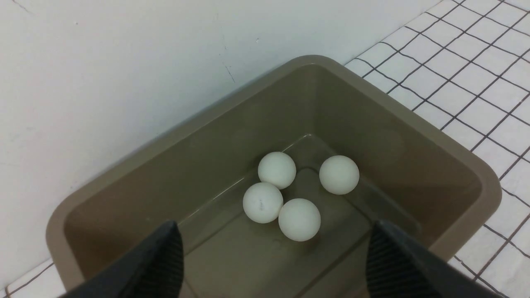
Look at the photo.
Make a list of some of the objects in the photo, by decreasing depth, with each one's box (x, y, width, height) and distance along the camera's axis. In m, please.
1. white ball: [258, 152, 38, 38]; 0.377 m
2. white ball: [319, 155, 41, 40]; 0.369 m
3. white ball: [243, 183, 40, 40]; 0.357 m
4. brown plastic bin: [47, 56, 454, 242]; 0.350 m
5. white ball: [278, 198, 43, 44]; 0.339 m

